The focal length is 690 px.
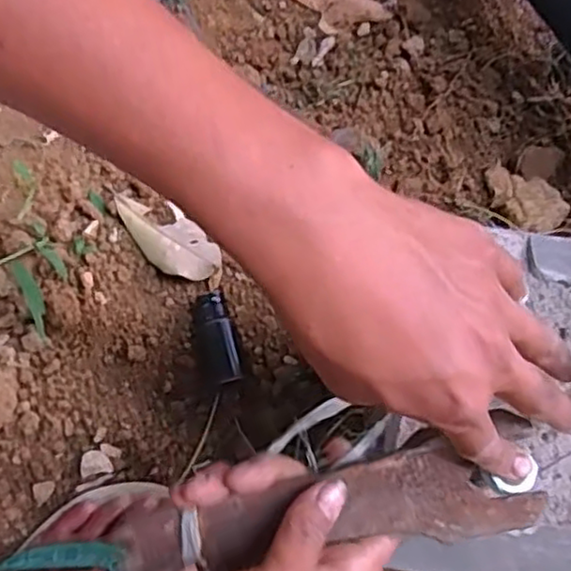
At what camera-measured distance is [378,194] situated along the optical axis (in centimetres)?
25.6

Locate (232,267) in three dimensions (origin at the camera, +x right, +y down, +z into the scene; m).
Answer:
(-0.044, -0.015, 0.571)

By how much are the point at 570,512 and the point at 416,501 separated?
0.11 m

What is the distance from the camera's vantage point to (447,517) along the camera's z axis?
1.104 feet

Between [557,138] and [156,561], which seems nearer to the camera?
[156,561]

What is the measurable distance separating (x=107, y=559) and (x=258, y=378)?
16.6 centimetres

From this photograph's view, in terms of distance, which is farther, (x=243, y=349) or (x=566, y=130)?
(x=566, y=130)

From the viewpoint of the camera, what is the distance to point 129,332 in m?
0.55

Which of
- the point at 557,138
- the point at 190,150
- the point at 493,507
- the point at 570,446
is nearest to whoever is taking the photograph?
the point at 190,150

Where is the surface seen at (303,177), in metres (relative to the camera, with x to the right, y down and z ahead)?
(0.006, -0.038, 0.241)

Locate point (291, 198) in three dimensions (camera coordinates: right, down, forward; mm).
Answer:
(2, -30, 237)

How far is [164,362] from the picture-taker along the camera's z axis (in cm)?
54.4

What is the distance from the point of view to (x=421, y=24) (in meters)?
0.66

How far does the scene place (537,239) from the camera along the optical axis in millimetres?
434

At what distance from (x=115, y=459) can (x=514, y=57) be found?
1.646 ft

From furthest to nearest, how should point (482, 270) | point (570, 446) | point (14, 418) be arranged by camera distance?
point (14, 418) → point (570, 446) → point (482, 270)

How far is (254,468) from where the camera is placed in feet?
1.12

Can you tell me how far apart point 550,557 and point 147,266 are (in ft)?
1.20

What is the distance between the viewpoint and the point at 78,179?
598mm

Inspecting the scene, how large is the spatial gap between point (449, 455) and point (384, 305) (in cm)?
13.1

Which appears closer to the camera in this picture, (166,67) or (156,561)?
(166,67)

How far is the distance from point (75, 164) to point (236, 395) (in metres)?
0.25

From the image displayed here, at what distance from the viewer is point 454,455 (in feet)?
1.13
